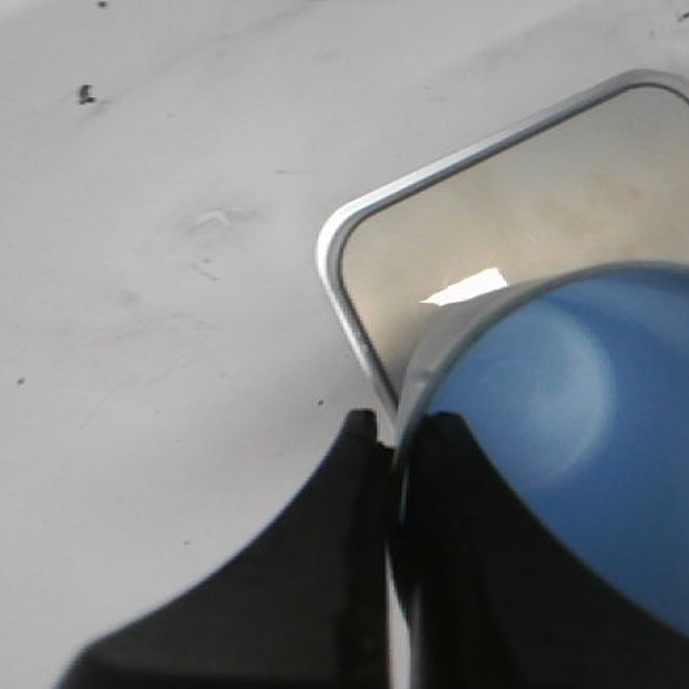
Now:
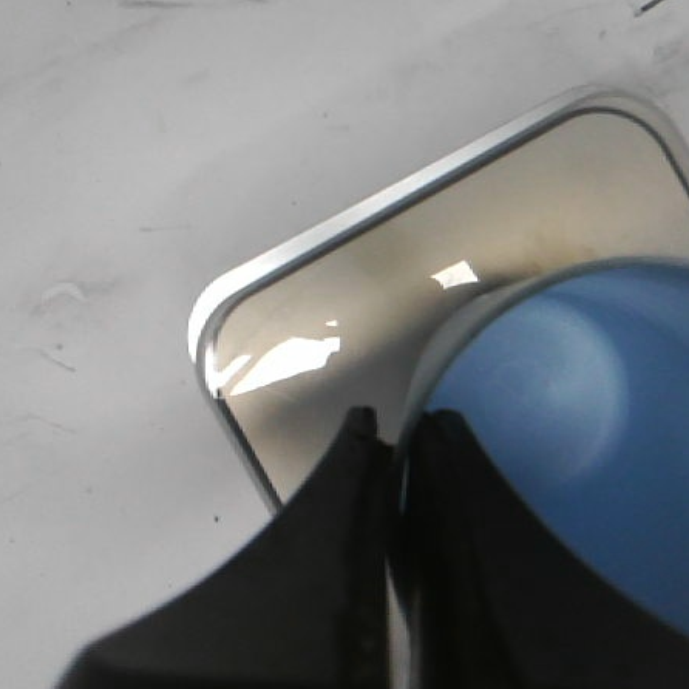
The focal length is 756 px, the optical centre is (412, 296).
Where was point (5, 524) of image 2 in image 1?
[156, 399]
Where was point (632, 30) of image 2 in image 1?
[675, 31]
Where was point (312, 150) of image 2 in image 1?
[414, 115]
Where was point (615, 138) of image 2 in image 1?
[662, 106]
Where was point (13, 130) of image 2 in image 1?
[180, 88]
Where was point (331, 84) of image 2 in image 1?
[432, 63]
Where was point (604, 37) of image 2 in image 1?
[652, 37]
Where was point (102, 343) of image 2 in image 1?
[241, 259]
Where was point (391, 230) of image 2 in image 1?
[484, 168]
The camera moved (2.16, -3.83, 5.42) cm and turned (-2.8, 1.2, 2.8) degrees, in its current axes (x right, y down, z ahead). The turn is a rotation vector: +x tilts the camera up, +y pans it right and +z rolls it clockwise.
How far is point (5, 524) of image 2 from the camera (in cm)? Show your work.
Same point in image 1: (156, 399)
Lens distortion: small
Without the rotation = (156, 399) rotated by (2.8, -1.2, -2.8) degrees = (144, 375)
Disparity in y = 375 − 524 = -149 px
Pixels from centre = 375 − 296 = 79 px
Depth = (focal length × move down − pixels from centre × move ahead) ÷ disparity = (756 × (-3.83) − 79 × 5.42) ÷ (-149) = (-2895.48 − 428.18) ÷ (-149) = -3323.66 ÷ (-149) = 22.3 cm
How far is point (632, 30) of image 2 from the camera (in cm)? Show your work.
Same point in image 1: (675, 31)
Lens distortion: small
Without the rotation = (675, 31) rotated by (2.8, -1.2, -2.8) degrees = (648, -22)
Disparity in y = -22 − 30 = -52 px
Pixels from centre = -22 − 296 = -318 px
Depth = (focal length × move down − pixels from centre × move ahead) ÷ disparity = (756 × (-3.83) − (-318) × 5.42) ÷ (-52) = (-2895.48 − (-1723.56)) ÷ (-52) = -1171.92 ÷ (-52) = 22.5 cm
